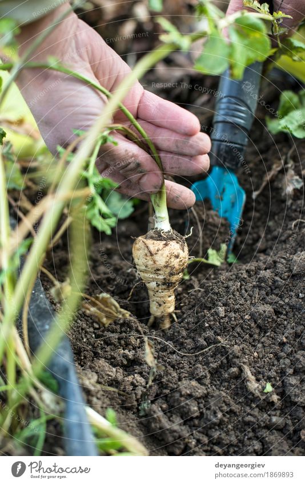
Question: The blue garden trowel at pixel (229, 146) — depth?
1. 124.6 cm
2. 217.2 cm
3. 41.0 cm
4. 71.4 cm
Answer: 4.

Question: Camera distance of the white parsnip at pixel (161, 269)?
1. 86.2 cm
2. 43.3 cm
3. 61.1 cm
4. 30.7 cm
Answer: 3.

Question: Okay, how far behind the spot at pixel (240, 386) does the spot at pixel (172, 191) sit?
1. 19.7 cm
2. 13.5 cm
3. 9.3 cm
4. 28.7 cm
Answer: 3.

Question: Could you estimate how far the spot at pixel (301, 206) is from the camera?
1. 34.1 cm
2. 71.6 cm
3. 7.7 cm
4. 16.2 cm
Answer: 2.

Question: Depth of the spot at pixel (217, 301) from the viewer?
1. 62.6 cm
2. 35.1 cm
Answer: 1.

